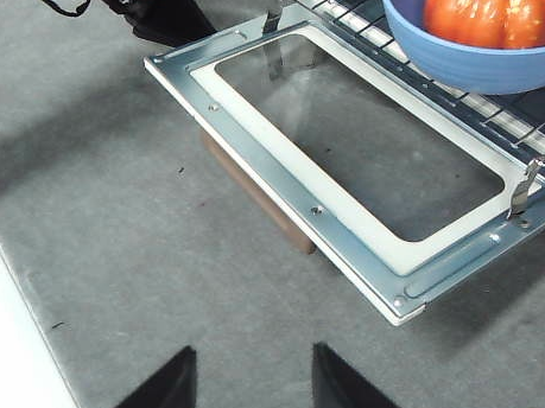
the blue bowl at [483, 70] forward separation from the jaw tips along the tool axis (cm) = 17.9
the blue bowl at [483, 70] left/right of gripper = right
